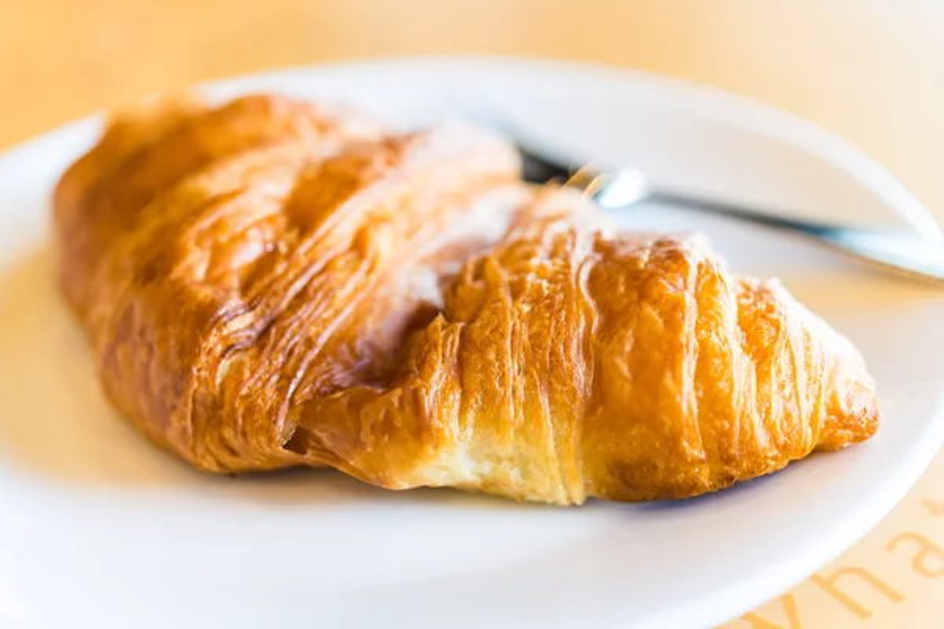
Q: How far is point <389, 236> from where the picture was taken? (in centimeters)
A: approx. 27.2 cm
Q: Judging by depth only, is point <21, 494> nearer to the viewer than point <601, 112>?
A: yes
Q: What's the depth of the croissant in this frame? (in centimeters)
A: approx. 26.3 cm
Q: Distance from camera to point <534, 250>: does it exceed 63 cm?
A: no
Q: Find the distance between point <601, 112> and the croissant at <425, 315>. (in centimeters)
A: approx. 10.6 cm
